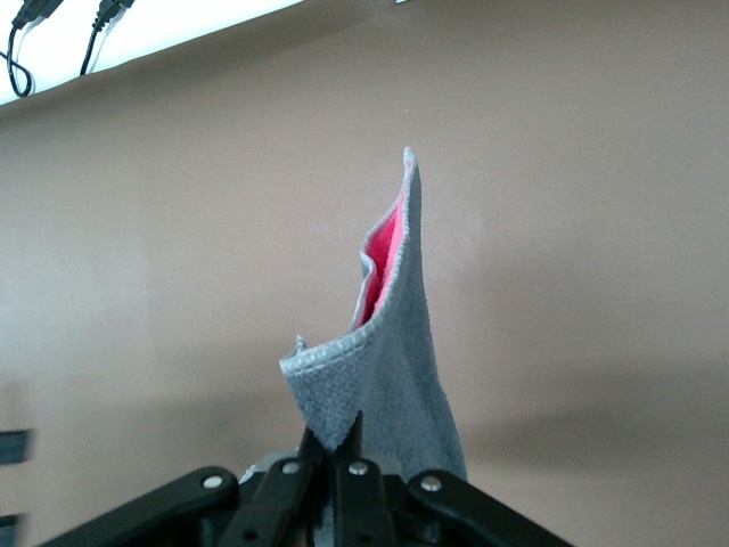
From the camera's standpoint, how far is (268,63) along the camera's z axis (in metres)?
0.548

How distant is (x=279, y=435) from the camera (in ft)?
1.748

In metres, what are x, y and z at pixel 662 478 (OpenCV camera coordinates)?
(0.275, 0.189, 0.407)

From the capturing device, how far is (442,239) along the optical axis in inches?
18.75

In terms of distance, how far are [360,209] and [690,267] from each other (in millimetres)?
331

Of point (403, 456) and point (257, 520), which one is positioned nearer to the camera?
point (257, 520)

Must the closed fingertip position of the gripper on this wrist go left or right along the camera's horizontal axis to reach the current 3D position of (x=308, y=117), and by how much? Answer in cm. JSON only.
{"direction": "left", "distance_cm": 6.1}

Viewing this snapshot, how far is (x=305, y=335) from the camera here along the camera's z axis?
1.722ft

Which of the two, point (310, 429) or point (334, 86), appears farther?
point (334, 86)

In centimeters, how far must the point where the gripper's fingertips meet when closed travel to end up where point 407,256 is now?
7.1

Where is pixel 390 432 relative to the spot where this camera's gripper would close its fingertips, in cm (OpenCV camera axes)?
(2.0, 0.4, 1.4)

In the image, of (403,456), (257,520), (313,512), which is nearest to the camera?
(257,520)

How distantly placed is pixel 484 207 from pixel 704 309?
0.221 meters

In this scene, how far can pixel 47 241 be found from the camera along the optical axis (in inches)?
26.28

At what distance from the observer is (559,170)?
44.0 centimetres

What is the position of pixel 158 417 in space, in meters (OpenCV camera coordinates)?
(-0.281, 0.192, 0.590)

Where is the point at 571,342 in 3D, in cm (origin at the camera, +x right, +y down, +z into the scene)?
(20.2, 6.6, 43.4)

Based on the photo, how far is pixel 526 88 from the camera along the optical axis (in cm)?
45.1

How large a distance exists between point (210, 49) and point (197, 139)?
0.119m

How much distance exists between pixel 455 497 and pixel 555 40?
477 millimetres

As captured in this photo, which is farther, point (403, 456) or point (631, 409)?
point (631, 409)

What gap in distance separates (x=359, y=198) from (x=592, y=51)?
0.912ft

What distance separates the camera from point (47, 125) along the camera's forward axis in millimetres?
672

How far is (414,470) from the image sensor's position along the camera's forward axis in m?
0.189

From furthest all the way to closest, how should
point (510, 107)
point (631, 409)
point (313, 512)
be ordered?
point (510, 107) > point (631, 409) > point (313, 512)

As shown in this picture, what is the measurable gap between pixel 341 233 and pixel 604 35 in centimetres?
33.3

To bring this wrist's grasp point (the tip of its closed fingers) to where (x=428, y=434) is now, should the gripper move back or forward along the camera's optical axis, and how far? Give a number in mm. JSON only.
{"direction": "forward", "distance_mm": 31}
